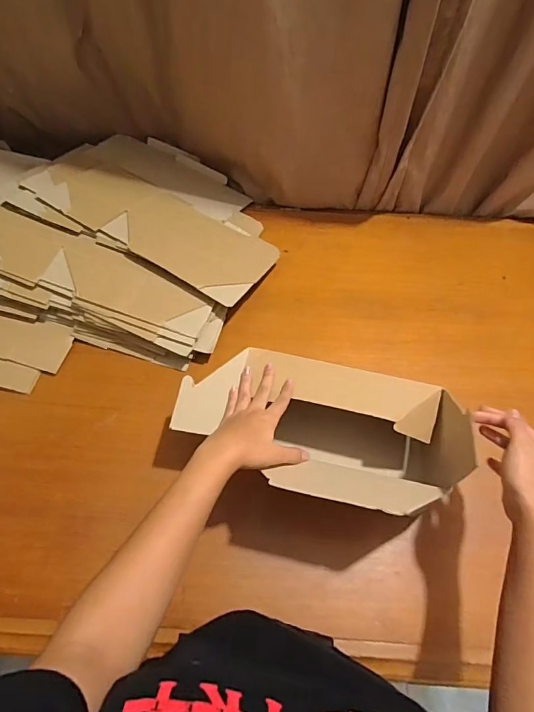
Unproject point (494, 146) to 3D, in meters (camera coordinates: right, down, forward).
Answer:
(0.390, -0.360, 0.734)

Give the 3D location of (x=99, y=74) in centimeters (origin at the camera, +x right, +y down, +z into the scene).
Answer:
(-31.0, -52.0, 79.1)

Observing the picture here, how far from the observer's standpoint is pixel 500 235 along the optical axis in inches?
33.87

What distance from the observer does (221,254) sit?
0.75m

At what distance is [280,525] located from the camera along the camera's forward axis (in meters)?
0.56

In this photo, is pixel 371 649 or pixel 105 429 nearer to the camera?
pixel 371 649

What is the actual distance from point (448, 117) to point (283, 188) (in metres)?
0.31

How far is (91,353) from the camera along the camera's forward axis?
0.70 metres

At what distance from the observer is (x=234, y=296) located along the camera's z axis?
69.7cm

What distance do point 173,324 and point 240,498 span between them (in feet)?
0.93

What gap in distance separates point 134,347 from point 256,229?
0.32m

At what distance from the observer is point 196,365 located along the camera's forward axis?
27.20 inches

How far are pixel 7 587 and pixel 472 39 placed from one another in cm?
94.1

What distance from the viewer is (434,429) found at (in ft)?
1.86

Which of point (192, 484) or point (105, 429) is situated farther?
point (105, 429)

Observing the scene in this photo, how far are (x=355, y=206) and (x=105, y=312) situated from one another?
1.717 feet

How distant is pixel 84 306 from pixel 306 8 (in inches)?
20.44

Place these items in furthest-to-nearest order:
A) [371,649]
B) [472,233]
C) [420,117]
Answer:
[472,233], [420,117], [371,649]

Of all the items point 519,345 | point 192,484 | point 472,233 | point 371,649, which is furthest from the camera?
point 472,233

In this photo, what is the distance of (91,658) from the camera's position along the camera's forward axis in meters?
0.32

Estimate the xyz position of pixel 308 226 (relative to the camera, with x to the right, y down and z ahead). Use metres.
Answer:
(0.085, -0.263, 0.870)

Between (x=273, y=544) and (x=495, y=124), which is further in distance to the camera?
(x=495, y=124)

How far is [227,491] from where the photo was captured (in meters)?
0.58
